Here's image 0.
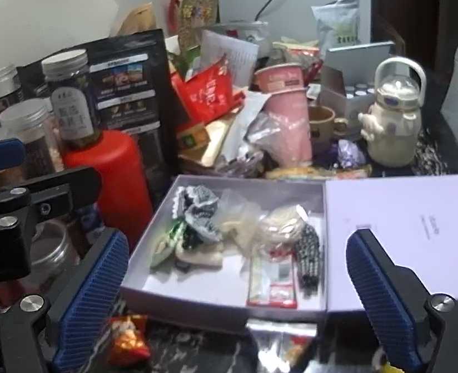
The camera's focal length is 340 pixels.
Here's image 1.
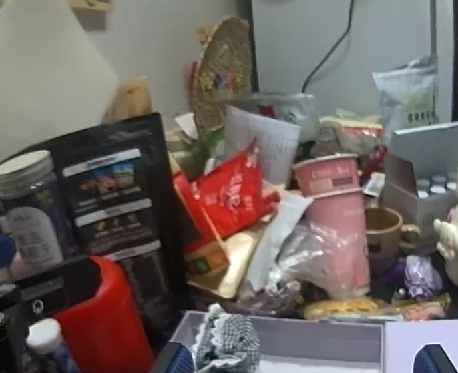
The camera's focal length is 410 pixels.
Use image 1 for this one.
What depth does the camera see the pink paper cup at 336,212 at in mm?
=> The pink paper cup at 336,212 is at a depth of 478 mm.
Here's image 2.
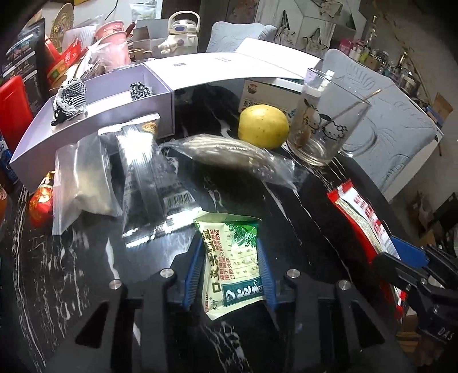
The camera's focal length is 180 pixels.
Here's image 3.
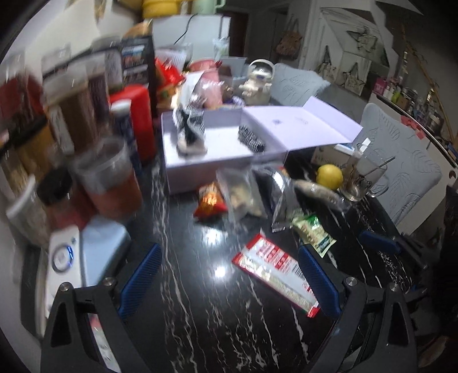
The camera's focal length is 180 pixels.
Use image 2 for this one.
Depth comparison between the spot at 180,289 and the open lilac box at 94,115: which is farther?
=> For the spot at 180,289 versus the open lilac box at 94,115, the deeper object is the open lilac box at 94,115.
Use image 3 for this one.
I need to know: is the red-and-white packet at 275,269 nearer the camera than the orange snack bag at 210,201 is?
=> Yes.
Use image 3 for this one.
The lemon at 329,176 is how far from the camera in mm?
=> From the lens, the lemon at 329,176 is about 305 mm away.
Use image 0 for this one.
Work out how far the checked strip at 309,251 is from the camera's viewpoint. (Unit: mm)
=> Judging by eye, the checked strip at 309,251 is 415 mm from the camera.
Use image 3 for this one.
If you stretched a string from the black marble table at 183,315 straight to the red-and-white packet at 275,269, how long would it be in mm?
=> The distance from the black marble table at 183,315 to the red-and-white packet at 275,269 is 128 mm.
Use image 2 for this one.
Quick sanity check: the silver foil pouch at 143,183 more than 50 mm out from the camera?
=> Yes.
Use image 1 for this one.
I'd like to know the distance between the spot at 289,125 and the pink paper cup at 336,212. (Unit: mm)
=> The actual distance between the spot at 289,125 and the pink paper cup at 336,212 is close to 165 mm.
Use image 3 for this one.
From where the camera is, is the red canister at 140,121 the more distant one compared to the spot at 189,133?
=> No.
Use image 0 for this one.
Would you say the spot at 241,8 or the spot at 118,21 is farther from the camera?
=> Between the spot at 241,8 and the spot at 118,21, the one lying at greater depth is the spot at 241,8.
